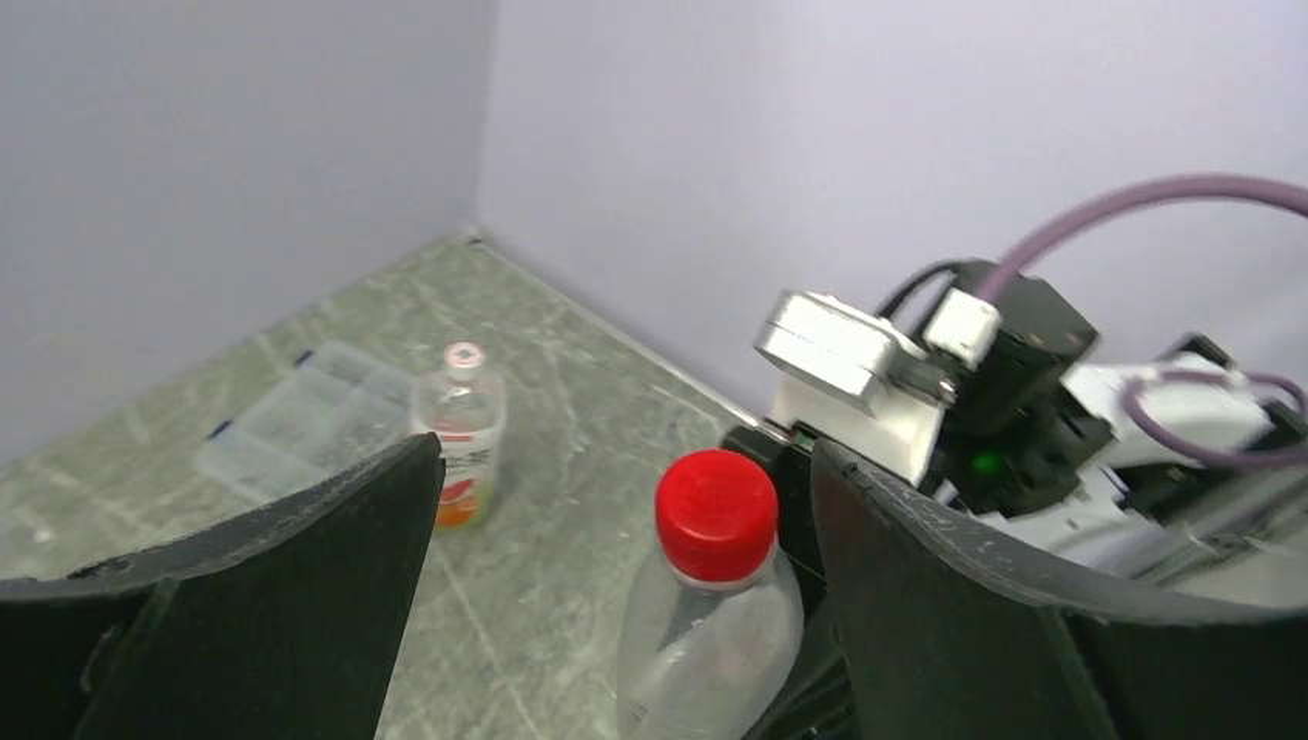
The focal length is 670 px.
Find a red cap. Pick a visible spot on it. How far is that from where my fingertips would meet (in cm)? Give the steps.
Where the fingertips would meet: pixel (624, 452), depth ≈ 14.9 cm
Red cap: pixel (714, 500), depth ≈ 17.0 cm
Ahead = object depth - fingertip depth = 17.0 - 14.9 = 2.1 cm
Right of the fingertips ≈ 2.2 cm
Down from the fingertips ≈ 1.5 cm
Total distance = sqrt(ahead^2 + right^2 + down^2) = sqrt(2.1^2 + 2.2^2 + 1.5^2) = 3.4 cm
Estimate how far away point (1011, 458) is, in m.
0.32
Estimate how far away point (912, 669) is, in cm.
9.0
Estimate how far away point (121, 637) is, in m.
0.06
